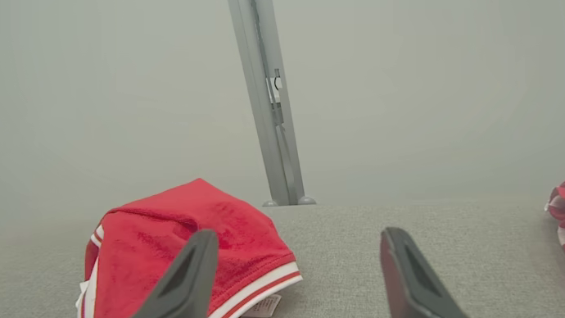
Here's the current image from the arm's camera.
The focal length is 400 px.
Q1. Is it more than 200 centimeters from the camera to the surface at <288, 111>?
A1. nope

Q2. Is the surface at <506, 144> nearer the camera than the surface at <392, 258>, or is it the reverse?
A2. surface at <392, 258>

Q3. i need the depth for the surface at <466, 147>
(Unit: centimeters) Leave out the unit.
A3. 72.2

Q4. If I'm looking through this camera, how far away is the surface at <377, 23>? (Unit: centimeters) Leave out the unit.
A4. 70.2

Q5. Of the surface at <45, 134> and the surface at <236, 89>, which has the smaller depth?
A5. surface at <236, 89>

